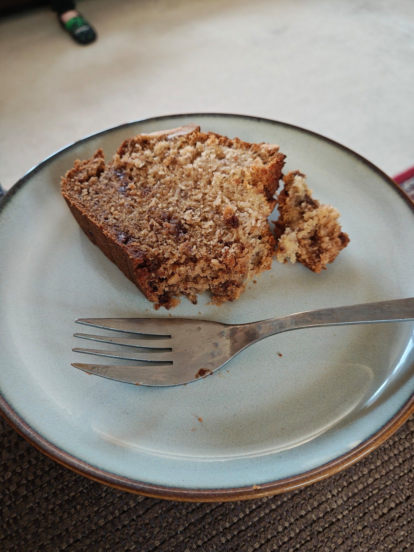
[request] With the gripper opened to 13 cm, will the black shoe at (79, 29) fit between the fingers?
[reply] yes
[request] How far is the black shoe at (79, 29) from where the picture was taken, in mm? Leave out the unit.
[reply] 1886
